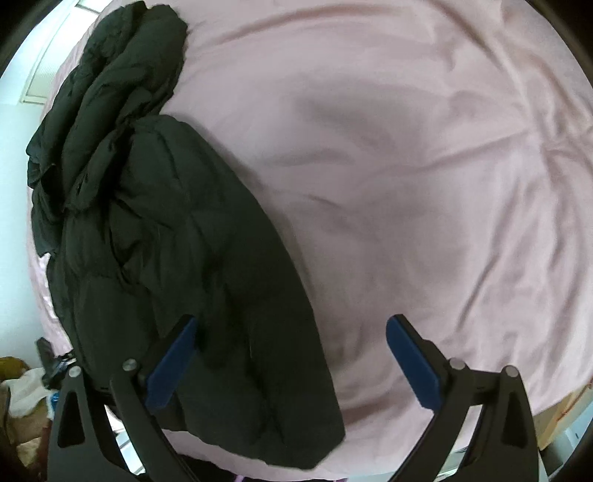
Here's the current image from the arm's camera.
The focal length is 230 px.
far object pixel (361,79) vs pixel (139,138) = pixel (139,138)
3D dist pixel (277,198) to pixel (228,289) = 7.0 centimetres
pixel (435,187) z distance from camera = 12.3 centimetres
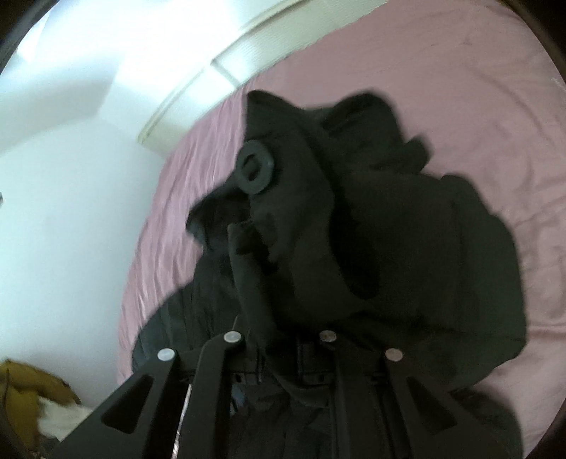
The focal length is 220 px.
far object pixel (189,331) vs pixel (172,127) = pixel (172,127)
3D dist pixel (144,113) to pixel (302,355) = 159.4 centimetres
pixel (403,77) z distance from camera = 31.6 centimetres
